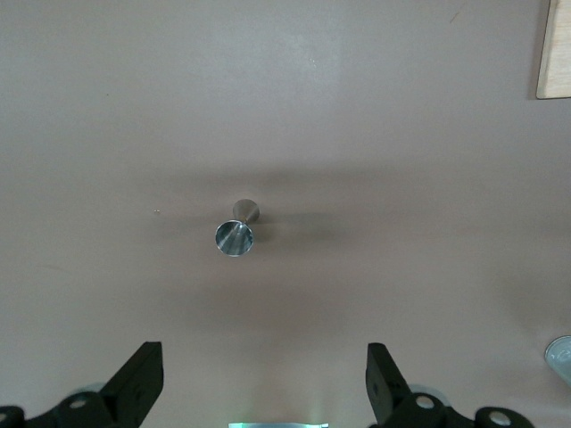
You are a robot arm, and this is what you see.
When you look at this photo, can you tell me which of the two, the point at x=396, y=261 or the point at x=360, y=413, is positioned farther away from the camera that took it?
The point at x=360, y=413.

Estimate the real-world distance between the point at x=131, y=53 and the point at x=360, y=413.
Roughly 727 millimetres.

Is the point at x=131, y=53 further away from the camera than the point at x=292, y=373? (yes/no)
No.

i need the depth for the point at x=459, y=20
Roughly 456 millimetres.

Need to know how much deeper the point at x=432, y=348 is than the point at x=511, y=34.
Roughly 158 millimetres.

I need the actual distance from the point at x=459, y=20 to the point at x=396, y=261, not the on-screen one.
Roughly 356 millimetres.

